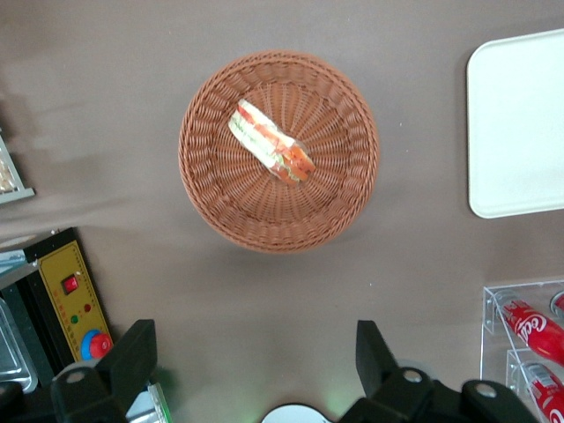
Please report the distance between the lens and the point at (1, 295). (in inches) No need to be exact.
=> 19 in from the camera.
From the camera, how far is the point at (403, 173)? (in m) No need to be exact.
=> The point at (403, 173) sits about 0.55 m away.
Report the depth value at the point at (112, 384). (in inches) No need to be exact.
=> About 4 in from the camera.
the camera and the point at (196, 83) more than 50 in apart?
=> no
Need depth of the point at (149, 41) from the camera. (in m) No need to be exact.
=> It's 0.52 m away.
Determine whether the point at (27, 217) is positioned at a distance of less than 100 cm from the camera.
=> yes
